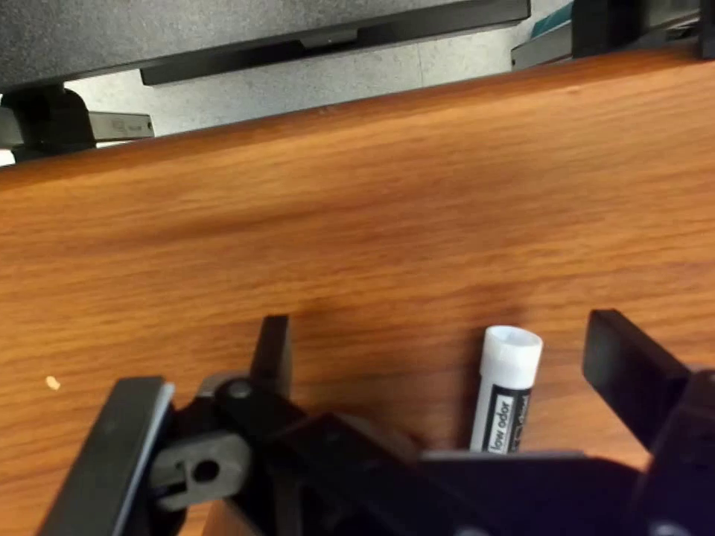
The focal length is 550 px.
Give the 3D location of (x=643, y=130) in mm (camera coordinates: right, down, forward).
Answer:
(92, -44, 178)

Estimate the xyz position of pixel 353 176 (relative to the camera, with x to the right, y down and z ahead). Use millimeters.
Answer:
(-1, -30, 182)

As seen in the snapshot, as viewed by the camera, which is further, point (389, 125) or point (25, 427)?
point (25, 427)

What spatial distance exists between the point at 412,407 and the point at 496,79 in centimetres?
12.0

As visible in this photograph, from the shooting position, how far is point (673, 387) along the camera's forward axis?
0.401 feet

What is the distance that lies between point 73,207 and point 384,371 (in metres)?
0.123

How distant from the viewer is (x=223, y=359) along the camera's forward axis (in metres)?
0.201

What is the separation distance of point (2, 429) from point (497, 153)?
0.211m

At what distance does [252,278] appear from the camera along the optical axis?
0.192m

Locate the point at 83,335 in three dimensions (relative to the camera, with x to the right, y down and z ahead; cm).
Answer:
(-10.0, 2.5, 19.8)

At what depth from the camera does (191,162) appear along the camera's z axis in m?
0.180

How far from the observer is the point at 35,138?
0.247m

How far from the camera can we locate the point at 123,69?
19.5cm

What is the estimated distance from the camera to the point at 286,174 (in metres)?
0.182

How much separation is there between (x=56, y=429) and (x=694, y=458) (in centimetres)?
21.2

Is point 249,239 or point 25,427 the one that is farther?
point 25,427

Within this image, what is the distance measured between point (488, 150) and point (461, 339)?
68mm

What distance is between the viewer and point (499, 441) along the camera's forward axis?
7.71 inches

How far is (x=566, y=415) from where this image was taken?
8.14 inches

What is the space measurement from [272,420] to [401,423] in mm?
114
